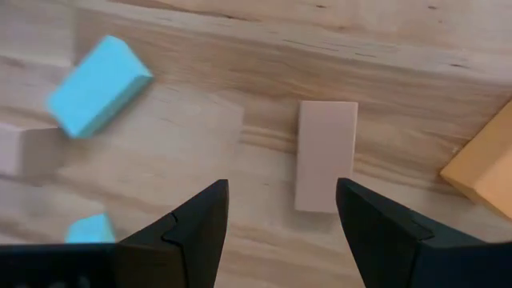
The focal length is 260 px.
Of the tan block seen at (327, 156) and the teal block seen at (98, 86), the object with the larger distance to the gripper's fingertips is the teal block.
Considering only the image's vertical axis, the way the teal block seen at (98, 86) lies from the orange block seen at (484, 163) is up.
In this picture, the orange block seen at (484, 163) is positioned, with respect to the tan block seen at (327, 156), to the right.
